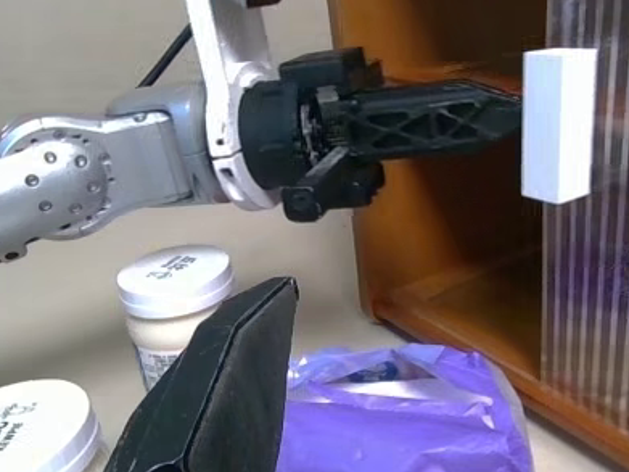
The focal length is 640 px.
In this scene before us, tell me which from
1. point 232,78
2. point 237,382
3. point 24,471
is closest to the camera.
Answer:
point 237,382

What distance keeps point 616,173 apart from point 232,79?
15.3 cm

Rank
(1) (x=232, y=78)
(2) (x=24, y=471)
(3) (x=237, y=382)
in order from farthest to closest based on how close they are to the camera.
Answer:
(1) (x=232, y=78)
(2) (x=24, y=471)
(3) (x=237, y=382)

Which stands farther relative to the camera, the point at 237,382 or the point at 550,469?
the point at 550,469

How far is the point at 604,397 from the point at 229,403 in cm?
23.1

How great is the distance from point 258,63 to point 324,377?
5.20 inches

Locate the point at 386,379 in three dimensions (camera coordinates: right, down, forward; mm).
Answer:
(31, 60, 264)

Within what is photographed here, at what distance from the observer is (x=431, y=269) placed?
401mm

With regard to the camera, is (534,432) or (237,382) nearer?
(237,382)

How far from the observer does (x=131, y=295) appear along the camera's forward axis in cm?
27.0

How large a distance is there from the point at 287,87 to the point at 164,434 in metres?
0.199

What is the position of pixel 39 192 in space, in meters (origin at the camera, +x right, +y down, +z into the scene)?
(-0.107, -0.017, 0.260)

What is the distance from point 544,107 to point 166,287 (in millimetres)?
165

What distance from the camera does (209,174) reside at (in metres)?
0.276

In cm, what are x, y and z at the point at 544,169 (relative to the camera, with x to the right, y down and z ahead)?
(8.0, -2.3, 21.2)

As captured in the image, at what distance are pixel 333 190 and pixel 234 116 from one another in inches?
2.02

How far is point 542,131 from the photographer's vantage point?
8.18 inches

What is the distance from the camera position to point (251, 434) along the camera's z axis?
8.4cm

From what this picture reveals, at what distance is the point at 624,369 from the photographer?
0.248m

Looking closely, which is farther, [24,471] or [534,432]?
[534,432]

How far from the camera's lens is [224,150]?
10.26 inches

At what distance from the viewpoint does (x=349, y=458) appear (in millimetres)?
211

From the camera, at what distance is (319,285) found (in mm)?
493
